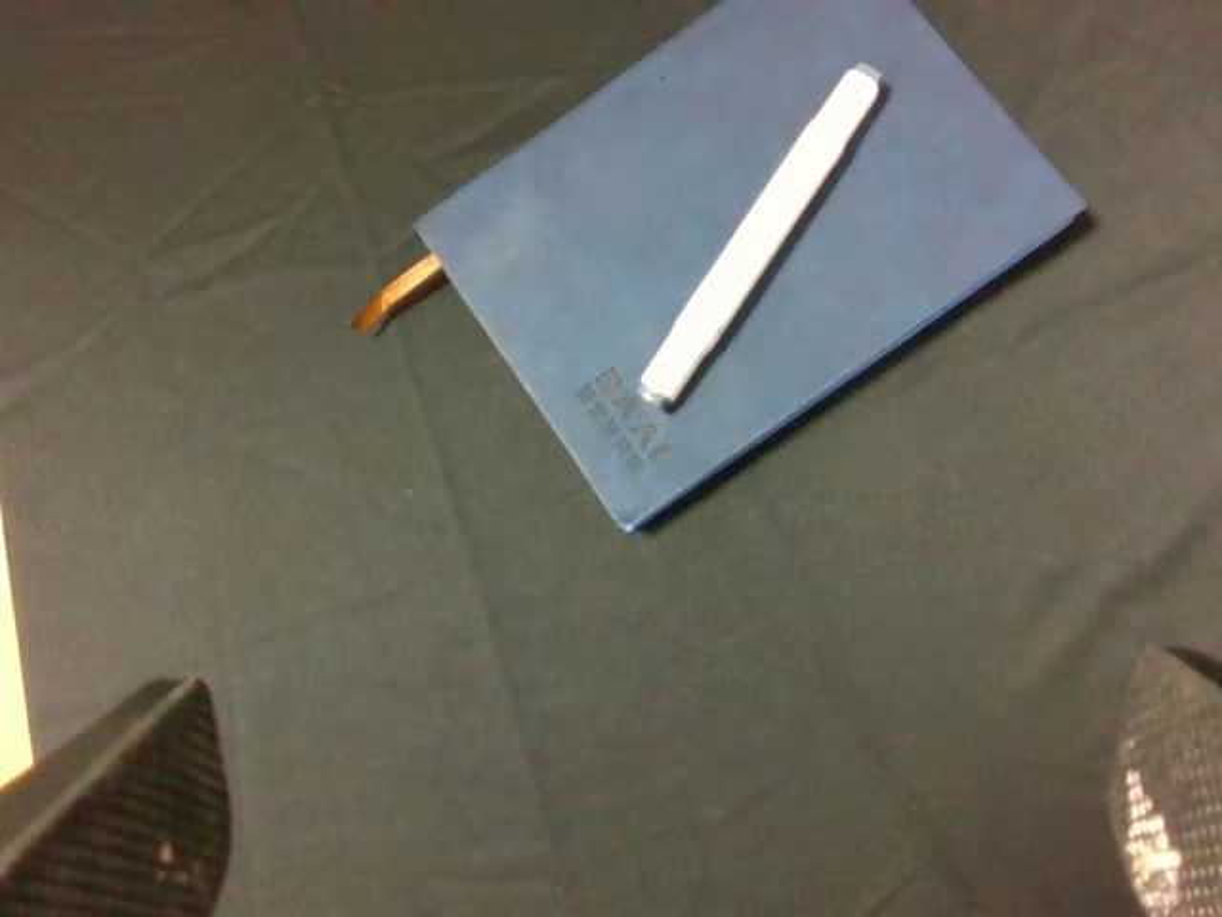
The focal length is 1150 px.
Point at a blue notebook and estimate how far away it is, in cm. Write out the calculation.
Pixel: (583, 239)
Opposite edges: (522, 380), (963, 65)
Apparent size = sqrt((963 - 522)**2 + (380 - 65)**2) = 542 px
Real size ~ 20.3 cm
Depth = focal length * real size / apparent size = 1150 * 20.3 / 542 = 43.1 cm
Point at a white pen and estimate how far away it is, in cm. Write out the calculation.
Pixel: (825, 138)
Opposite edges: (651, 400), (872, 67)
Apparent size = sqrt((872 - 651)**2 + (400 - 67)**2) = 400 px
Real size ~ 14.8 cm
Depth = focal length * real size / apparent size = 1150 * 14.8 / 400 = 42.5 cm
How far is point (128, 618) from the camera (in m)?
0.463
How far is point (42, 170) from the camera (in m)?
0.510
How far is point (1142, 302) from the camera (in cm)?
43.2
